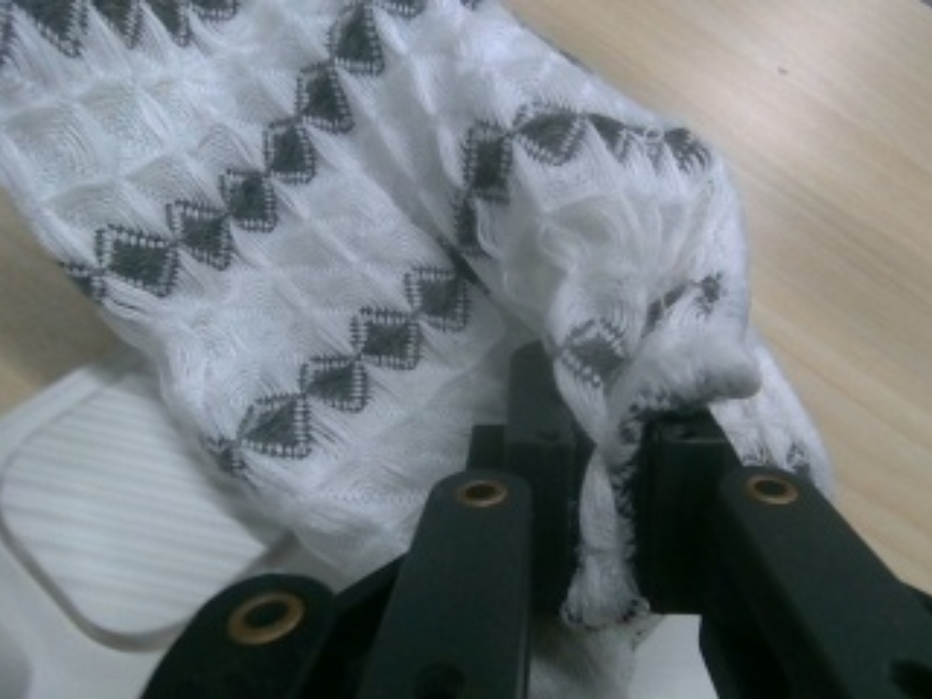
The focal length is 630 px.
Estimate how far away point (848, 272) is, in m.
0.19
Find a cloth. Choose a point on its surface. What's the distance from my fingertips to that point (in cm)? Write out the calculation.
Where the fingertips would meet: pixel (581, 398), depth ≈ 11.2 cm
Cloth: pixel (345, 196), depth ≈ 9.8 cm
Ahead = object depth - fingertip depth = 9.8 - 11.2 = -1.4 cm
Right of the fingertips ≈ -3.8 cm
Down from the fingertips ≈ -3.2 cm
Straight-line distance = √(ahead² + right² + down²) = √((-1.4)² + (-3.8)² + (-3.2)²) = 5.2 cm
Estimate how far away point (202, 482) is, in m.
0.10
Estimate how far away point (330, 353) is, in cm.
9.8
